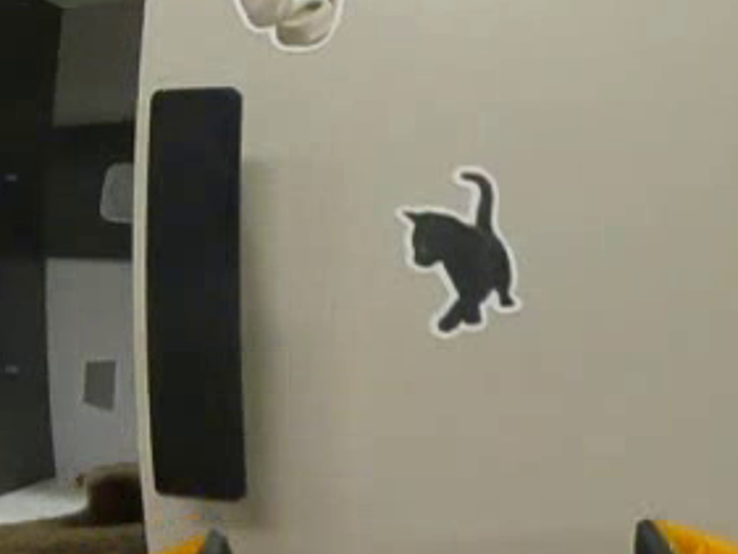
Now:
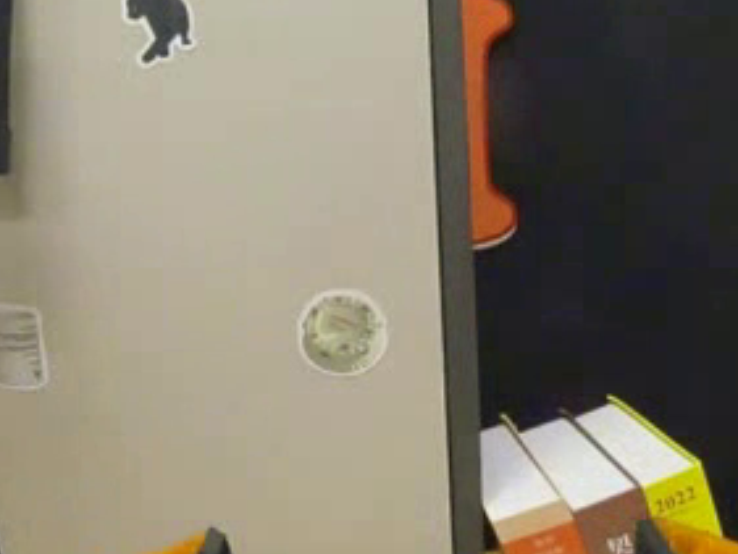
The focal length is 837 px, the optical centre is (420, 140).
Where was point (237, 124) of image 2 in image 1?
[589, 413]
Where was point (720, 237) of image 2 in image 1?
out of view
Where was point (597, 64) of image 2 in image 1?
out of view
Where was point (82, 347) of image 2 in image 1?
out of view
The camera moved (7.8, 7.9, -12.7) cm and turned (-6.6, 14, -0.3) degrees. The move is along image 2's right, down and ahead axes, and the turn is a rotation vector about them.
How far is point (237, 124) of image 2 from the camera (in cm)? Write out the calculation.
Same point in image 1: (589, 413)
Lens distortion: too large to triangulate
Depth ≈ 39.8 cm
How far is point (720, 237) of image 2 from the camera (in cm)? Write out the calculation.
Same point in image 1: out of view, so can't triangulate
Depth ≈ 91.6 cm
